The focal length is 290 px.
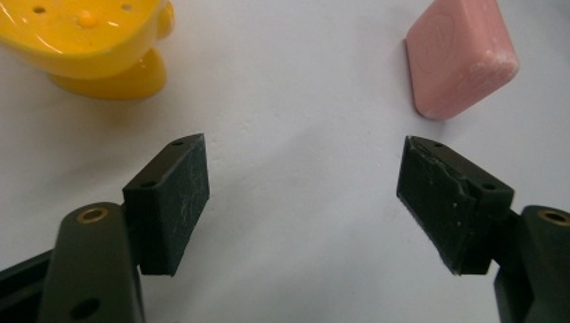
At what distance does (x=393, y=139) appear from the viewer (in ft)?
0.577

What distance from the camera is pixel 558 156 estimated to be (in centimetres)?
22.2

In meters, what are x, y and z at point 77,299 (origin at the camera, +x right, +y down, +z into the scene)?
(-0.035, 0.023, 0.049)

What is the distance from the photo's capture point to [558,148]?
226 mm

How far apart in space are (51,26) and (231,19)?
0.092 m

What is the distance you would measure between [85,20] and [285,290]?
139mm

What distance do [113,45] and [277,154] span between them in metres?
0.083

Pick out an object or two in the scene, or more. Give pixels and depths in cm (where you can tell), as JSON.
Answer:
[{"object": "soap bar", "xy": [461, 57], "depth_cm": 15.7}, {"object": "dish", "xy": [94, 45]}]

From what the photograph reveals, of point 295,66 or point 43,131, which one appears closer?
point 43,131

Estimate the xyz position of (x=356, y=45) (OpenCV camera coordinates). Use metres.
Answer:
(0.050, -0.081, 0.202)

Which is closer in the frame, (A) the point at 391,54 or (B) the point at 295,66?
(B) the point at 295,66

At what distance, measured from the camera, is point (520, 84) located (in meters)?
0.247

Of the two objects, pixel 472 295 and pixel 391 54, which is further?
pixel 391 54

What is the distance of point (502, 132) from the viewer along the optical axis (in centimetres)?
21.2

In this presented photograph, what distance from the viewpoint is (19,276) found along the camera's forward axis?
6.1cm

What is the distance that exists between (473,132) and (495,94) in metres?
0.055

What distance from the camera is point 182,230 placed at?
3.33 inches

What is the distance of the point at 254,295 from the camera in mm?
118
